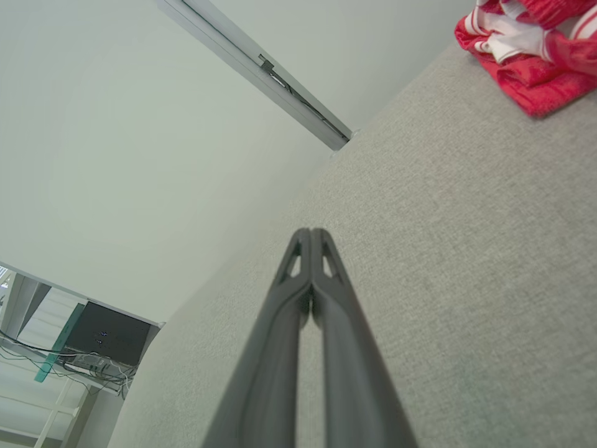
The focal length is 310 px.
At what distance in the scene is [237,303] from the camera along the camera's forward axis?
40.3 centimetres

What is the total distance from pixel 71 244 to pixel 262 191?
24.92 inches

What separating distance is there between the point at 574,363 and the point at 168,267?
1.037 meters

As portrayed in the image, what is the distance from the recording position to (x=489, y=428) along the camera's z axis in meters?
0.130

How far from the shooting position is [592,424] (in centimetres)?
10.4

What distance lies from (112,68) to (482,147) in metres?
0.718

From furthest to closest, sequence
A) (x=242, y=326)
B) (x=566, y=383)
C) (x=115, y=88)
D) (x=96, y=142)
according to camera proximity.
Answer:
(x=96, y=142)
(x=115, y=88)
(x=242, y=326)
(x=566, y=383)

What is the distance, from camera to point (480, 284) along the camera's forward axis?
16.3 centimetres

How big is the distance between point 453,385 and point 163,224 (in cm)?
87.8

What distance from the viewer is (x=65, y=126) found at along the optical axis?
714 millimetres

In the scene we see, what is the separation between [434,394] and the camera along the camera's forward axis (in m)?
0.155

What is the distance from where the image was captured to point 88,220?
889 millimetres

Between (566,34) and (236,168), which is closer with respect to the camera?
(566,34)

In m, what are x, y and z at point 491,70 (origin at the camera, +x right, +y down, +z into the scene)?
(0.159, -0.127, 0.236)

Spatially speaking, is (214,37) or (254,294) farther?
(214,37)

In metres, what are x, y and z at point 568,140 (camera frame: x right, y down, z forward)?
(0.155, -0.048, 0.162)

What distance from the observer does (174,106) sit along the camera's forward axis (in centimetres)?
67.6

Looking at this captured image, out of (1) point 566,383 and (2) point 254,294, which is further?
(2) point 254,294

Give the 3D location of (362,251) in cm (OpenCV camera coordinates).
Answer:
(5.4, 2.3, 25.2)

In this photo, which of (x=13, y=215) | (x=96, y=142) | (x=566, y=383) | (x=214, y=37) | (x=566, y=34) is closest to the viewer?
(x=566, y=383)

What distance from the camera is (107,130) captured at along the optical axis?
0.717 metres

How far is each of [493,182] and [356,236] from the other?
116 mm

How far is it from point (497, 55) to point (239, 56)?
520 millimetres
